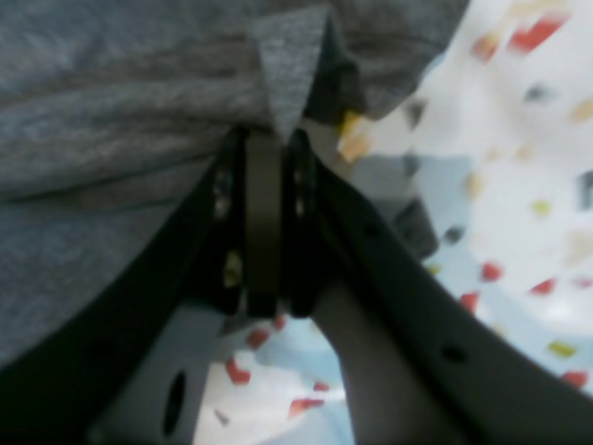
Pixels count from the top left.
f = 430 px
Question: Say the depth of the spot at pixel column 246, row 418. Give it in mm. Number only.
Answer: 187

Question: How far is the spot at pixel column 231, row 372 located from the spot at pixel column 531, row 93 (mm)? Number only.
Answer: 154

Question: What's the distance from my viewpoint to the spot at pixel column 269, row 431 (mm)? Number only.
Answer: 187

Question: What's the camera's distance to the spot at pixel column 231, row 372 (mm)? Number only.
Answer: 182

